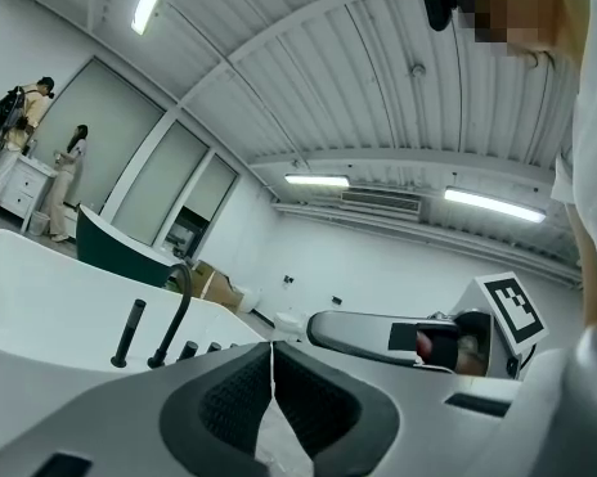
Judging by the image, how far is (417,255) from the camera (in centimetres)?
307.5

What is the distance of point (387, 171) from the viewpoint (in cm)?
261.8

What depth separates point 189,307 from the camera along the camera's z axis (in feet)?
3.778

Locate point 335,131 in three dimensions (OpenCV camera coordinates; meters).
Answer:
(0.495, -1.370, 2.342)

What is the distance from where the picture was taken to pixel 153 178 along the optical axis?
8.602ft

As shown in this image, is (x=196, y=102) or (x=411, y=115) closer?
(x=411, y=115)

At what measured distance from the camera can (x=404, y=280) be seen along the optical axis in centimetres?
301.5

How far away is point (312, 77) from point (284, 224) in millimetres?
3300

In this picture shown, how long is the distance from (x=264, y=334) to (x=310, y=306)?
3.386 feet

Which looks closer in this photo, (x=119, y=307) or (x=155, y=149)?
(x=119, y=307)

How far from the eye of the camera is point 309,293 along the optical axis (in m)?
3.684

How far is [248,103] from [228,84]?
1.273 feet

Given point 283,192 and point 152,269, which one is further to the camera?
point 283,192

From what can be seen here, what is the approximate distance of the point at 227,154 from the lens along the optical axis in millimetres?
3552

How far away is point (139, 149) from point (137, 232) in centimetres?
135.5

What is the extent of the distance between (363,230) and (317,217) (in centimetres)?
111.1

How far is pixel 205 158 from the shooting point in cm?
320.8

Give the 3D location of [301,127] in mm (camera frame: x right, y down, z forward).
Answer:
(75, -1548, 2530)

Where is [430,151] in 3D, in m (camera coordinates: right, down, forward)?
(1.499, -0.978, 1.921)

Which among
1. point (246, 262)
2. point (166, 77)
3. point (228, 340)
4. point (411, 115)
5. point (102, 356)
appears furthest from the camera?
point (246, 262)

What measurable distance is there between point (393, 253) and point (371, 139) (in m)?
1.947

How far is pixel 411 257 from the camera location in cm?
311.3

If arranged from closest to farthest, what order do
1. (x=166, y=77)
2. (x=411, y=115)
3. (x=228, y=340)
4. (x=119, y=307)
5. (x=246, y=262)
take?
1. (x=119, y=307)
2. (x=228, y=340)
3. (x=411, y=115)
4. (x=166, y=77)
5. (x=246, y=262)
